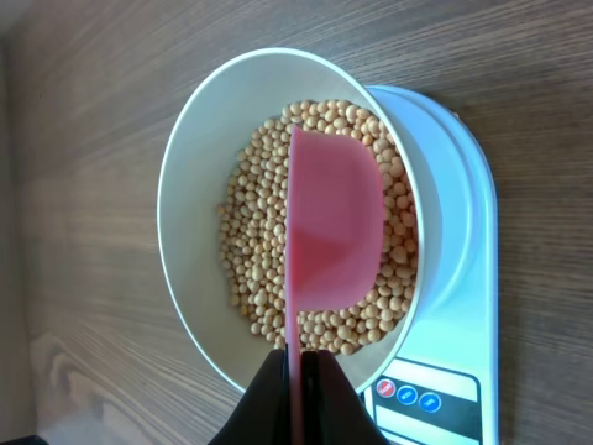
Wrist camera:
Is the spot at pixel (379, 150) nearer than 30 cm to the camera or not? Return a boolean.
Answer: True
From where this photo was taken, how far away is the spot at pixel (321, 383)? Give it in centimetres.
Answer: Approx. 7.3 cm.
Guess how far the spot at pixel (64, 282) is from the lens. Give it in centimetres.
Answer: Approx. 63.1 cm.
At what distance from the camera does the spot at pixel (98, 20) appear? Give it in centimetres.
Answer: Approx. 49.0 cm.
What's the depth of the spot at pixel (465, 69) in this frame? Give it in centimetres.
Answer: Approx. 21.7 cm.
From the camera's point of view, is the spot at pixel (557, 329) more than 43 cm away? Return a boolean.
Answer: False
